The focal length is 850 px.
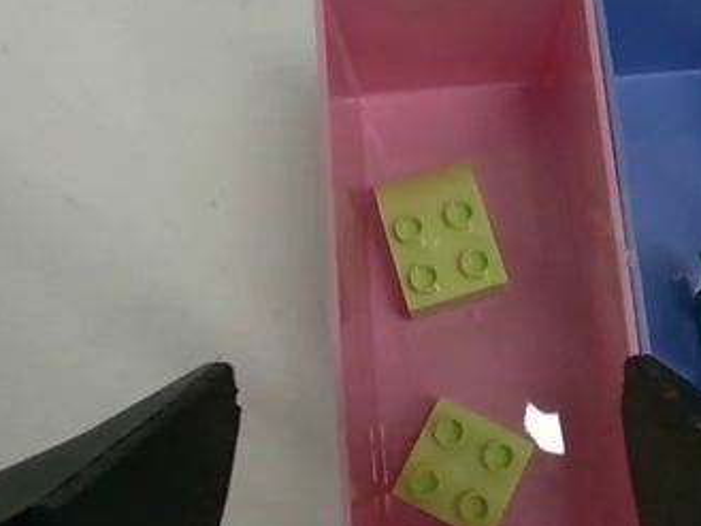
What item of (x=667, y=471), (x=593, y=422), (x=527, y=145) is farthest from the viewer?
(x=527, y=145)

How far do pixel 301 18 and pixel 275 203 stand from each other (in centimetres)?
7.0

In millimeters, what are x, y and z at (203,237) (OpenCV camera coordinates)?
(-49, -9, 292)

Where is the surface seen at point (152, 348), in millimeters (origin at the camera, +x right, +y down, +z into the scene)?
(-64, 28, 284)

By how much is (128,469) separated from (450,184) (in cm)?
17.2

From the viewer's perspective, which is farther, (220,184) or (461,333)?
(220,184)

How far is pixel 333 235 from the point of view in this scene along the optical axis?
20.8 centimetres

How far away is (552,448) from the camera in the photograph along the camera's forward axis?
25.5cm

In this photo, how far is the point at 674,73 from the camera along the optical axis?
0.910 feet

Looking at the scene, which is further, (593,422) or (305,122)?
(305,122)

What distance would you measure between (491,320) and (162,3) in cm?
16.7

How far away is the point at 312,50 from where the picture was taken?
0.304 metres

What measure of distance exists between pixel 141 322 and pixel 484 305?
11.3cm

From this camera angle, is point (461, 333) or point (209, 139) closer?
point (461, 333)

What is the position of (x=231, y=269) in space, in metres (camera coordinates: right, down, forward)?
(-0.039, 0.002, 0.287)

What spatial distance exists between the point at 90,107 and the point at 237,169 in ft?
0.192

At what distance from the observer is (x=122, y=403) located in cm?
28.1

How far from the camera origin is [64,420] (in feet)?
0.927

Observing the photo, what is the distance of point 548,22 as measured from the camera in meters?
0.245

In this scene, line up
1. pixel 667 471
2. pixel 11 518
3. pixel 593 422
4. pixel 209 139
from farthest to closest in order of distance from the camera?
pixel 209 139
pixel 593 422
pixel 667 471
pixel 11 518

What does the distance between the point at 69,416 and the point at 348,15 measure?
0.155 meters

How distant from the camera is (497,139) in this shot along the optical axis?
0.281 m

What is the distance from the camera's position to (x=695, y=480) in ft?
0.322
